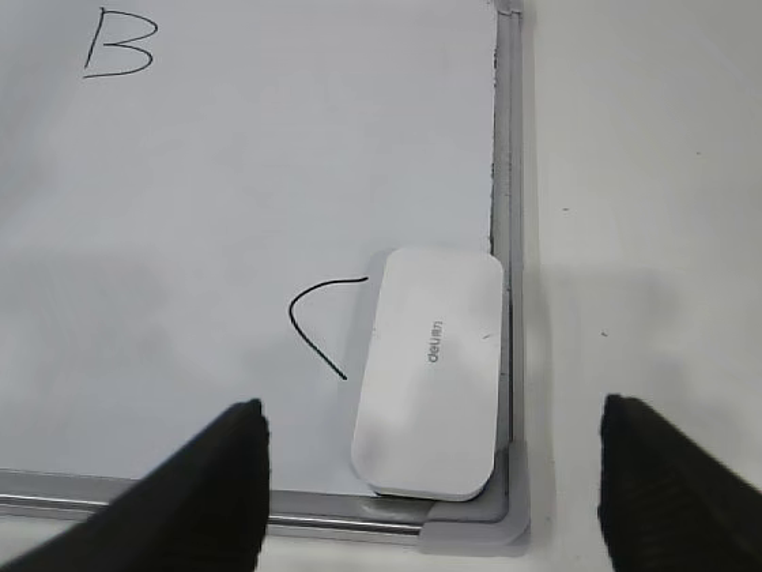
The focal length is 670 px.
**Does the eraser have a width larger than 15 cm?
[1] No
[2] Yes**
1

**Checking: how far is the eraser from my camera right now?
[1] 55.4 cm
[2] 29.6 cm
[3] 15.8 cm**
2

